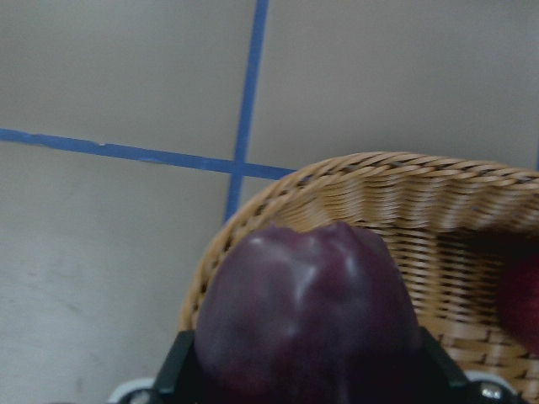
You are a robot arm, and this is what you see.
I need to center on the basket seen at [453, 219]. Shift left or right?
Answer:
right
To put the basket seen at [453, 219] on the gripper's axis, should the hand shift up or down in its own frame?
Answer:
up
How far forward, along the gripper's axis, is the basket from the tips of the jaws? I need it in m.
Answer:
0.118
